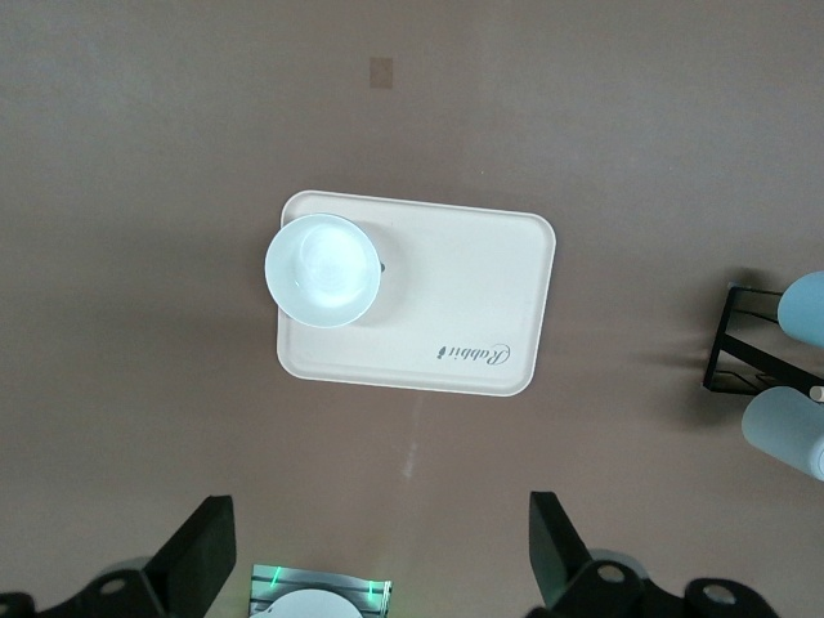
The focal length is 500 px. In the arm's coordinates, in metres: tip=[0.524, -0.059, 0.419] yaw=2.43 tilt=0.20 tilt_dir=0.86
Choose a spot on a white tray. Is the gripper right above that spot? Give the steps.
White tray: at (453, 321)
Going straight down, the gripper lands at: (406, 265)
Offset right in the picture ≈ 0.055 m
Offset up in the picture ≈ -0.068 m
Picture right, in the arm's axes = (cos(yaw), sin(yaw)) = (cos(2.43), sin(2.43)) = (-0.757, 0.653)
Picture up, in the arm's axes = (-sin(yaw), cos(yaw)) = (-0.653, -0.757)
Move = offset right × picture right + offset up × picture up = 0.055 × (-0.757, 0.653) + (-0.068) × (-0.653, -0.757) = (0.003, 0.087) m
Target = tip + move = (0.524, -0.059) + (0.003, 0.087) = (0.527, 0.028) m
Distance to move = √(0.003² + 0.087²) = 0.087 m
Lined up (within 0.02 m)? 0.087 ≥ 0.02, so no
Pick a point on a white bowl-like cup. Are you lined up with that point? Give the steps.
White bowl-like cup: at (322, 269)
Going straight down, the gripper lands at: (406, 265)
Offset right in the picture ≈ -0.093 m
Offset up in the picture ≈ 0.000 m
Picture right, in the arm's axes = (cos(yaw), sin(yaw)) = (cos(2.43), sin(2.43)) = (-0.757, 0.653)
Picture up, in the arm's axes = (-sin(yaw), cos(yaw)) = (-0.653, -0.757)
Move = offset right × picture right + offset up × picture up = -0.093 × (-0.757, 0.653) + 0.000 × (-0.653, -0.757) = (0.070, -0.061) m
Target = tip + move = (0.524, -0.059) + (0.070, -0.061) = (0.594, -0.120) m
Distance to move = √(0.070² + (-0.061)²) = 0.093 m
Lined up (within 0.02 m)? 0.093 ≥ 0.02, so no
